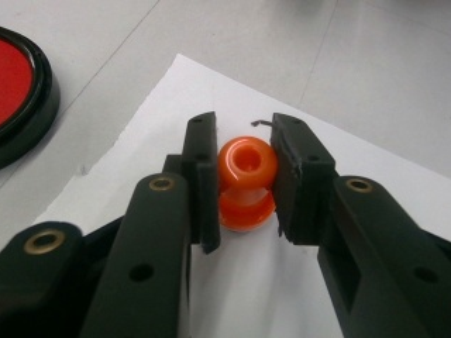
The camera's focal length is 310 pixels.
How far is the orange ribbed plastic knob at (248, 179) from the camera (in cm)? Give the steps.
Real size ≈ 3.2 cm
Endpoints: (248, 137), (248, 230)
Apparent size = 230 - 137 = 93 px
Depth = focal length × real size / apparent size = 310 × 3.2 / 93 = 10.7 cm
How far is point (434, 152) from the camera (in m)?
0.144
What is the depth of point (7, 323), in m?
0.038
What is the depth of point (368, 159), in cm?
13.7
